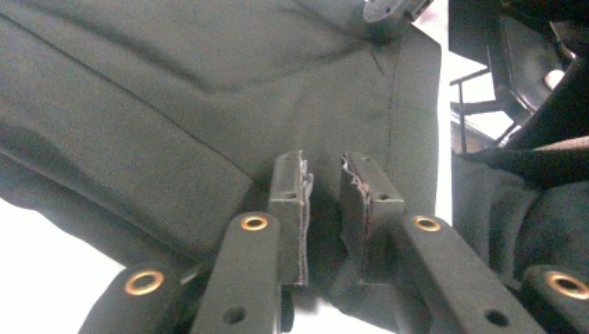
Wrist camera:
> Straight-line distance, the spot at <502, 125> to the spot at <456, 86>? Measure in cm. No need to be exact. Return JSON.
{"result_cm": 25}
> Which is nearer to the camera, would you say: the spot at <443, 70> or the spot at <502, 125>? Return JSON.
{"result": "spot at <443, 70>"}
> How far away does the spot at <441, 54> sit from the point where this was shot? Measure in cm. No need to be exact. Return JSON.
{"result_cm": 21}
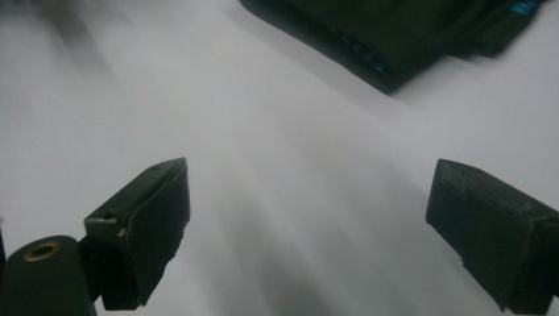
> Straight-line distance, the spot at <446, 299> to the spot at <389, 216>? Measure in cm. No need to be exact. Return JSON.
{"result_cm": 4}
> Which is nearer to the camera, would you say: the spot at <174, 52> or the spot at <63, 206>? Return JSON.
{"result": "spot at <63, 206>"}
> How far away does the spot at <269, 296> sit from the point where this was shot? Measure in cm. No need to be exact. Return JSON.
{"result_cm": 12}
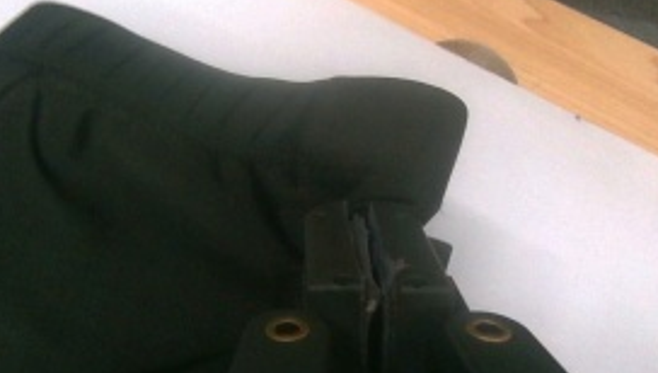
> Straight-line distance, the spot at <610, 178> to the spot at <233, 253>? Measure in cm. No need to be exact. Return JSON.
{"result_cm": 16}
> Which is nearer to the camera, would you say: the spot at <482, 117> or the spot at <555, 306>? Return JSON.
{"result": "spot at <555, 306>"}
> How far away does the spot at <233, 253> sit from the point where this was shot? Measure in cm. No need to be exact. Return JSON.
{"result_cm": 17}
